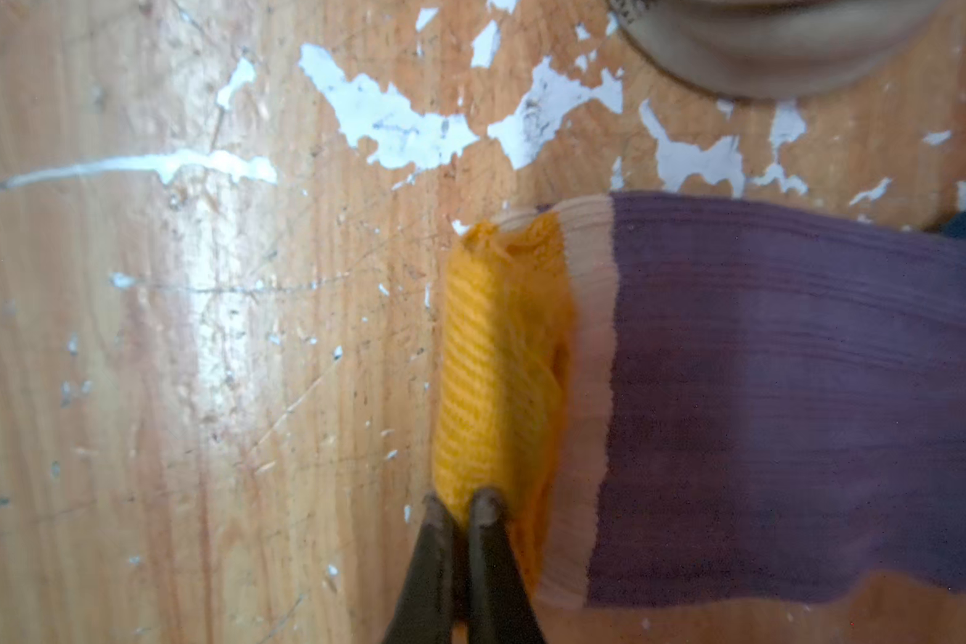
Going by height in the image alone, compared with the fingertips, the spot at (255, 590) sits lower.
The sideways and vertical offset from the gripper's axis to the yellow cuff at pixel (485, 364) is 0.6 centimeters right and 3.4 centimeters up.
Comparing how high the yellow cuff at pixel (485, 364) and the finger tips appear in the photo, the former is higher.
